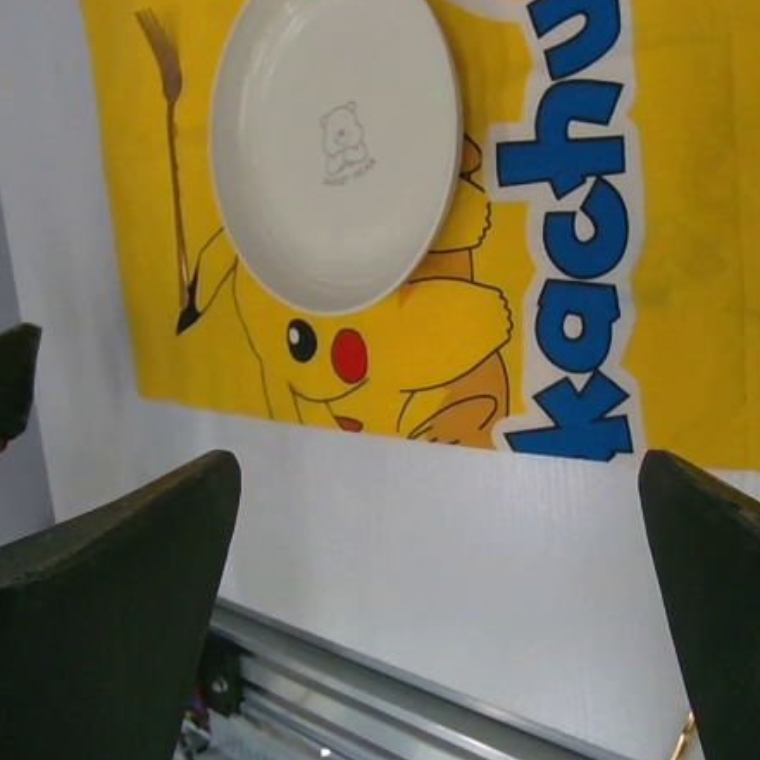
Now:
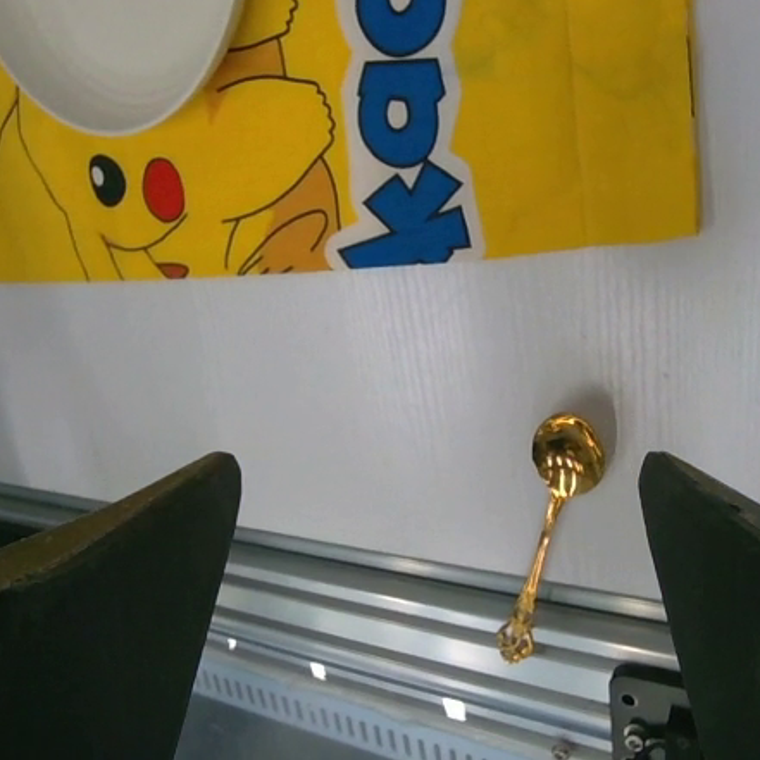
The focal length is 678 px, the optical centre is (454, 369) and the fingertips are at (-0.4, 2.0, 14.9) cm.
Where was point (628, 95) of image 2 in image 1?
out of view
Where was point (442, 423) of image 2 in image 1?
[587, 605]
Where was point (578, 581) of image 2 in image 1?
out of view
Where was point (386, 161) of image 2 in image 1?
[558, 364]
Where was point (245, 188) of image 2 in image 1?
[424, 366]
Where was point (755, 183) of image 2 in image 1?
out of view
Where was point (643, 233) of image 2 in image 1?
out of view
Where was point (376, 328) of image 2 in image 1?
[532, 507]
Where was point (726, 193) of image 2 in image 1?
out of view
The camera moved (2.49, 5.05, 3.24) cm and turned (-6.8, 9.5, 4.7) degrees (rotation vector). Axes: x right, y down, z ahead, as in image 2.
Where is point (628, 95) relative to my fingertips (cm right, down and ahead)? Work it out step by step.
Same point in image 1: out of view, so can't triangulate
Depth ≈ 25.5 cm
Right of the camera = (x - centre x) * depth / focal length = (628 - 454) * 25.5 / 678 = 6.5 cm
Down from the camera = (y - centre y) * depth / focal length = (95 - 369) * 25.5 / 678 = -10.3 cm
Offset = (right, down, depth) - fingertips = (6.5, -10.3, 25.5) - (-0.4, 2.0, 14.9) = (6.9, -12.3, 10.6) cm
Would closing now pinch that exact spot? no
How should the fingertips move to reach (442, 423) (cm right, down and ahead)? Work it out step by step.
Same point in image 1: (587, 605)
Lens distortion: small
With the camera's turn undone = (587, 605) rotated by (6.8, -9.5, -4.7) degrees = (485, 508)
Parallax in y = 508 - 423 = 85 px
Pixels from centre = 508 - 369 = 139 px
Depth = (focal length * move down - pixels from centre * move ahead) / parallax = (678 * 5.05 - 139 * 3.24) / 85 = (3423.9 - 450.36) / 85 = 2973.54 / 85 = 35.0 cm
Right of the camera = (x - centre x) * depth / focal length = (442 - 454) * 35.0 / 678 = -0.6 cm
Down from the camera = (y - centre y) * depth / focal length = (423 - 369) * 35.0 / 678 = 2.8 cm
Offset = (right, down, depth) - fingertips = (-0.6, 2.8, 35.0) - (-0.4, 2.0, 14.9) = (-0.2, 0.8, 20.1) cm
Would closing now pinch that exact spot? no
